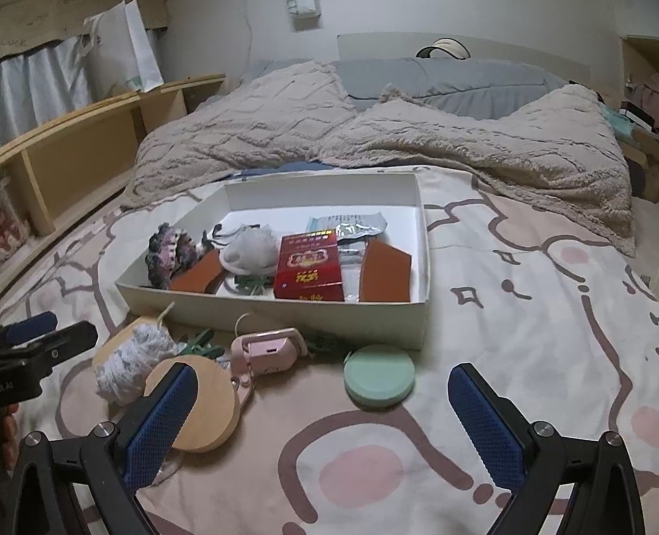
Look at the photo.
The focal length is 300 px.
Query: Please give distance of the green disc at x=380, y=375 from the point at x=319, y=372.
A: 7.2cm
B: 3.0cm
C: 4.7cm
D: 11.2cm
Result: C
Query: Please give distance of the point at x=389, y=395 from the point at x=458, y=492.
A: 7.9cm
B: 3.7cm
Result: A
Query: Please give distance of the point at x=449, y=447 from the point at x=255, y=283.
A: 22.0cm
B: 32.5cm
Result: A
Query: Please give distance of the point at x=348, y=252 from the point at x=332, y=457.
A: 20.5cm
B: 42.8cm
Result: A
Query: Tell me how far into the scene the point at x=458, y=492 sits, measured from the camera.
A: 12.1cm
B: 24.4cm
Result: A
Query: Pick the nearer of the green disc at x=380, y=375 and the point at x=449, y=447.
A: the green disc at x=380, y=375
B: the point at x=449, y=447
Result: B
